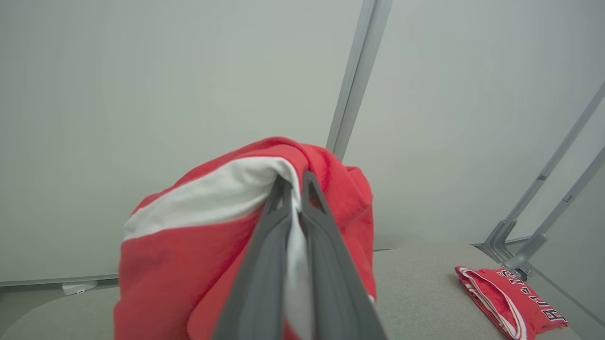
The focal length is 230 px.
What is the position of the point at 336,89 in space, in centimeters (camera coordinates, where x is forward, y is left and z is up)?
(50.0, -7.7, 16.1)

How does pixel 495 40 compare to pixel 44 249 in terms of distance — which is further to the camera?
pixel 495 40

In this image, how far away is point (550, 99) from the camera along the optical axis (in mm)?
685

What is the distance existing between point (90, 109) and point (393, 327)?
2.199 feet

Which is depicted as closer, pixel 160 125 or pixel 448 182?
pixel 160 125

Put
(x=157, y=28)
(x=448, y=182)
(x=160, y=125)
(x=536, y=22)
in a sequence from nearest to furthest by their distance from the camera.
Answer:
(x=157, y=28)
(x=160, y=125)
(x=536, y=22)
(x=448, y=182)

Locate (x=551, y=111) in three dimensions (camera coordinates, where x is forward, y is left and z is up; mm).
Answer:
(708, -812, 172)

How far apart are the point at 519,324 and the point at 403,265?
246 millimetres

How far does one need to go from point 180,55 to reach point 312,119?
275 mm

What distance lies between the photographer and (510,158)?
0.79 metres

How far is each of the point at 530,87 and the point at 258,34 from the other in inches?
30.86

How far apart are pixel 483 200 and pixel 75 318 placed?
1209mm

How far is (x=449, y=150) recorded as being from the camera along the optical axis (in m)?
0.71

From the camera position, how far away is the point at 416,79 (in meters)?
0.54

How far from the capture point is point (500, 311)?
473 millimetres

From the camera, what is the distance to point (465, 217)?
36.12 inches

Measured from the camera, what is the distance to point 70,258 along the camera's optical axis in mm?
508

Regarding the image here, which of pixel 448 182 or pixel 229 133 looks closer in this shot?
pixel 229 133

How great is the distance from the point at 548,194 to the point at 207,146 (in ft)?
4.31

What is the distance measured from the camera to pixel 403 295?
19.35 inches

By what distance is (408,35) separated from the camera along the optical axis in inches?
19.19

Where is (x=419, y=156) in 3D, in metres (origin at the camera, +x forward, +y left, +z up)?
(0.680, -0.349, 0.024)

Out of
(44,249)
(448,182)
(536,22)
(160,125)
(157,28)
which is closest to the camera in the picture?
(157,28)
